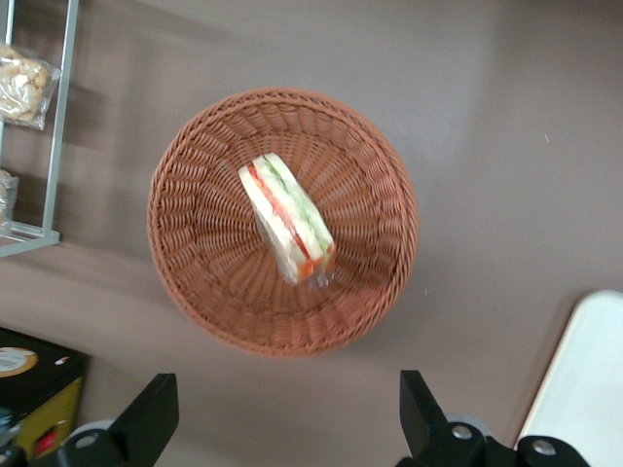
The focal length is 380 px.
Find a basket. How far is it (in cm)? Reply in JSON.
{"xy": [215, 263], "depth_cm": 46.0}
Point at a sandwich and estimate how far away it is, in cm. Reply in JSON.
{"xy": [290, 221], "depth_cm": 35.2}
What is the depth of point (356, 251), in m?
0.447
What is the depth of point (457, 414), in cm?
48.3
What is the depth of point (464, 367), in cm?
47.3
